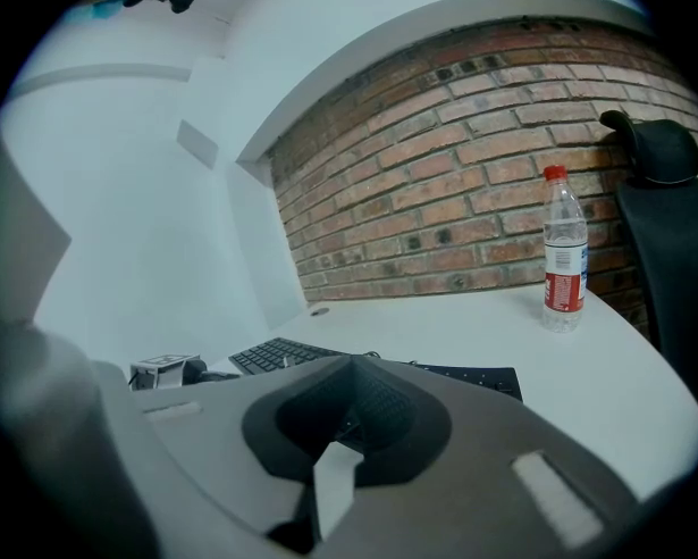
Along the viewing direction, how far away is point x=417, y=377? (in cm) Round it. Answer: approx. 8 cm
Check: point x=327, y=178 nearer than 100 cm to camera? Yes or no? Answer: yes
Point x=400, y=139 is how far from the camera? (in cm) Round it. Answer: approx. 37 cm
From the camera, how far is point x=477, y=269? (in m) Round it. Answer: approx. 0.36 m
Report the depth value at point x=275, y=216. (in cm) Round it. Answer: approx. 71 cm
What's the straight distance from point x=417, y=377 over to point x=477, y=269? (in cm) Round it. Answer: approx. 41 cm
